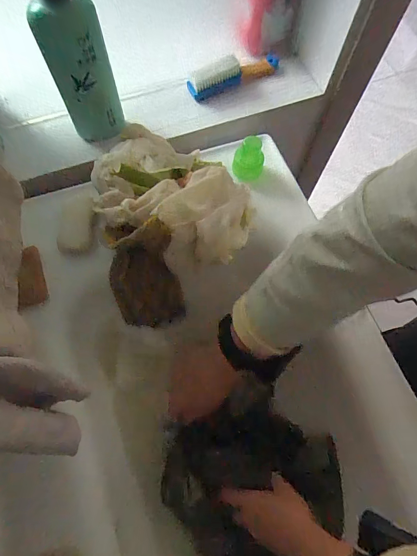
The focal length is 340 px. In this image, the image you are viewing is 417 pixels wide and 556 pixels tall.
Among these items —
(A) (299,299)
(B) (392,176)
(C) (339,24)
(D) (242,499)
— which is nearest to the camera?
(B) (392,176)

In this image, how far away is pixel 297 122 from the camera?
1.908 ft

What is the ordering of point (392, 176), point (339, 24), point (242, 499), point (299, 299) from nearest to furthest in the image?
point (392, 176), point (299, 299), point (242, 499), point (339, 24)

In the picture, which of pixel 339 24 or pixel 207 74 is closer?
pixel 207 74

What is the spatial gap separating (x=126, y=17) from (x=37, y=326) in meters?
0.40

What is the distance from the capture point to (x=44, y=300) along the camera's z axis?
1.450 feet

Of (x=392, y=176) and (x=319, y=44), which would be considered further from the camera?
(x=319, y=44)

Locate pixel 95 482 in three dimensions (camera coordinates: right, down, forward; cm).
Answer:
(-13.8, 24.9, 41.3)

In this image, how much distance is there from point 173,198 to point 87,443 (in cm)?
32.4

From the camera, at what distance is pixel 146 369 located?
48.3cm

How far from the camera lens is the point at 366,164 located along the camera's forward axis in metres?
1.59

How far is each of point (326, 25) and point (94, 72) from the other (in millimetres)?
469

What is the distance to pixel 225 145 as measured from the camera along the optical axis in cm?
52.1

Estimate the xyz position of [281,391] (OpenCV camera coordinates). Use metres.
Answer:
(0.102, 0.157, 0.469)

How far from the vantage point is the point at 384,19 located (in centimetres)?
44.4

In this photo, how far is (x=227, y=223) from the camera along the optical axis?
1.338 ft

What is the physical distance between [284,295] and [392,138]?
1.67 m

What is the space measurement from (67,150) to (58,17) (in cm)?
18.7

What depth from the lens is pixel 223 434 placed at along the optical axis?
465 millimetres

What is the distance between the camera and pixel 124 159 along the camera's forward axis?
39.6 cm

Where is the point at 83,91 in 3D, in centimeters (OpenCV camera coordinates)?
(-15.8, -23.5, 42.6)

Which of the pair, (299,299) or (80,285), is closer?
(299,299)

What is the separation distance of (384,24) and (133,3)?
0.33 meters
